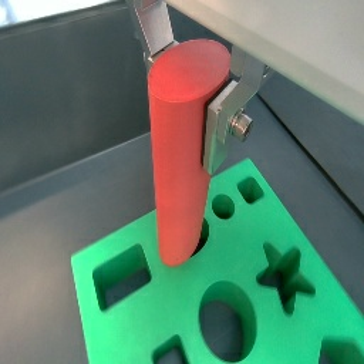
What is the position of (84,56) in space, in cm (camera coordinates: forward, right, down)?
(28.3, -12.0, -12.1)

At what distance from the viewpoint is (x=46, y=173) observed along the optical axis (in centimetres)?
33.6

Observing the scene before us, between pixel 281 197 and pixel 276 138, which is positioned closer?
pixel 281 197

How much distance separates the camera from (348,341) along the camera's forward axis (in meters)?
0.19

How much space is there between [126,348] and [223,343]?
0.346 feet

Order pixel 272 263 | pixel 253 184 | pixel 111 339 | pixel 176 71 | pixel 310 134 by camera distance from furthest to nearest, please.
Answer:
pixel 310 134 → pixel 253 184 → pixel 272 263 → pixel 111 339 → pixel 176 71

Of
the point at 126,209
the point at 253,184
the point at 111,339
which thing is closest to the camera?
the point at 111,339

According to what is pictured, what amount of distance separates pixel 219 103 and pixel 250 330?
0.18m

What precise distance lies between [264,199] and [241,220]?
0.04 metres

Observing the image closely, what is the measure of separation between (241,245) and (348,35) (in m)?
0.19

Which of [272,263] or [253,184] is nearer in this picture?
[272,263]

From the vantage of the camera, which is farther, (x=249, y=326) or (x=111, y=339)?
(x=249, y=326)

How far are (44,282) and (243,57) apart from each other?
0.28 metres

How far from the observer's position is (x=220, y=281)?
0.22 m

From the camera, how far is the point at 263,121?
401 millimetres

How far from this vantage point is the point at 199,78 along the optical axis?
11.1cm

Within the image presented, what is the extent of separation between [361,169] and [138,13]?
344 mm

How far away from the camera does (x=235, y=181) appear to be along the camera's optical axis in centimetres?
27.3

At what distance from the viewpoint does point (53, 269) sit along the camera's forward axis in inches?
10.59

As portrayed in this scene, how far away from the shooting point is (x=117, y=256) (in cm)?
23.0

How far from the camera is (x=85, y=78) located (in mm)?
297

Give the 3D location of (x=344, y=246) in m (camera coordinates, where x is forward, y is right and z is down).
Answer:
(0.289, 0.220, 0.064)

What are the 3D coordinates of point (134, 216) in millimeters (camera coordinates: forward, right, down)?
(305, -60, 36)
